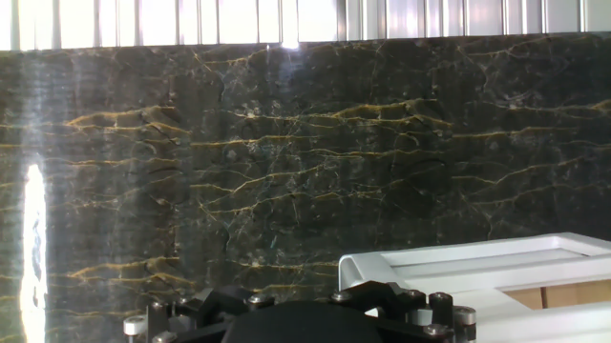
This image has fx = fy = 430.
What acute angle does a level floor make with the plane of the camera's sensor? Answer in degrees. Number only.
1
